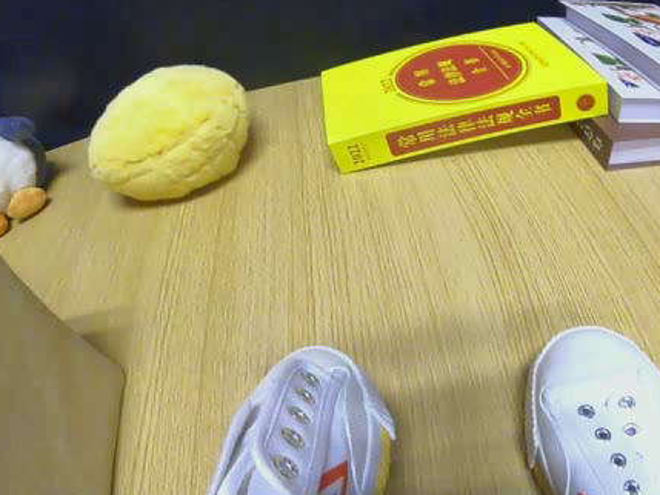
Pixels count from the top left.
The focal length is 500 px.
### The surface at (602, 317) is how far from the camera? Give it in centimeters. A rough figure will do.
Roughly 29 centimeters from the viewpoint.

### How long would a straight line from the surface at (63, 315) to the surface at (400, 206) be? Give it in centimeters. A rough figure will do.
They're about 31 centimeters apart.

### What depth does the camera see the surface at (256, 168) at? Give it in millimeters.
Estimated at 486 millimeters.

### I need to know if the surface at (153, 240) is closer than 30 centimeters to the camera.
No.

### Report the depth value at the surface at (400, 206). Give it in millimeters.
It's about 400 millimeters away.

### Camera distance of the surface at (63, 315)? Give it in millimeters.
Looks like 398 millimeters.

